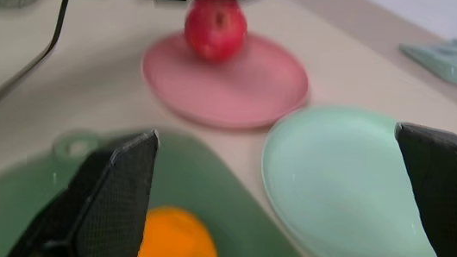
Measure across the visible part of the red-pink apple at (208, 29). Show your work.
Actual span ≈ 7.3 cm
Edges: (185, 28), (247, 31)
Span in the image = √((247 − 185)² + (31 − 28)²) = 62 px
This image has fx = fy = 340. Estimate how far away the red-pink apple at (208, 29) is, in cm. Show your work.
Distance from the camera = focal length × actual span / span in the image = 340 × 7.3 / 62 = 40.0 cm
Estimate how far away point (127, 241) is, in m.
0.075
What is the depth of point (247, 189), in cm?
29.7
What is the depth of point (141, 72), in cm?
38.4
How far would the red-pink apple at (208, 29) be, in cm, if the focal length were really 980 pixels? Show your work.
Distance from the camera = focal length × actual span / span in the image = 980 × 7.3 / 62 = 115.4 cm
